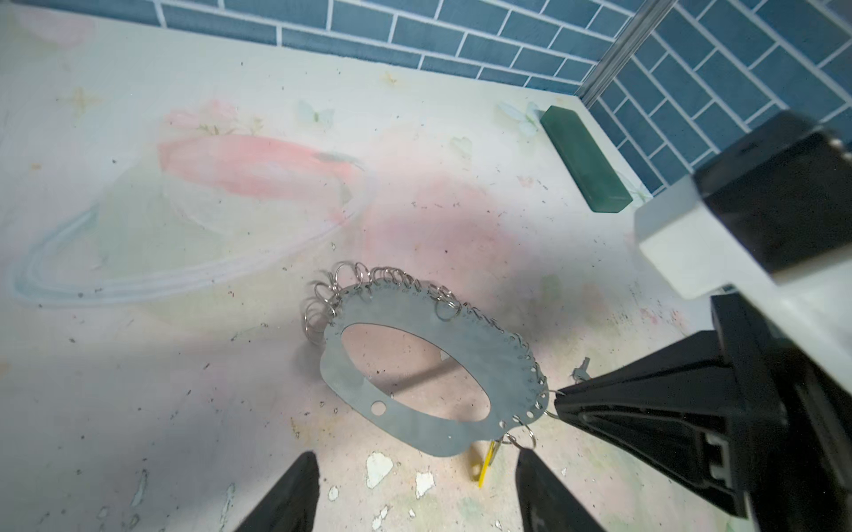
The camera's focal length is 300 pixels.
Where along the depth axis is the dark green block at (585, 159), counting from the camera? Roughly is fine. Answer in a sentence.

The picture puts the dark green block at (585, 159) at a depth of 47 cm.

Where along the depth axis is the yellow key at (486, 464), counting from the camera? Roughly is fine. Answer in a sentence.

The picture puts the yellow key at (486, 464) at a depth of 23 cm.

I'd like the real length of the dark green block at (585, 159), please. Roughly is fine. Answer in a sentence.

Taking its longest dimension, the dark green block at (585, 159) measures about 20 cm.

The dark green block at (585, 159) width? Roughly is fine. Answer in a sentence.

For the dark green block at (585, 159), the width is 6 cm.

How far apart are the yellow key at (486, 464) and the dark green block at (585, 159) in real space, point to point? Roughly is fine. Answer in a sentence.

In the real scene, the yellow key at (486, 464) and the dark green block at (585, 159) are separated by 45 cm, point to point.

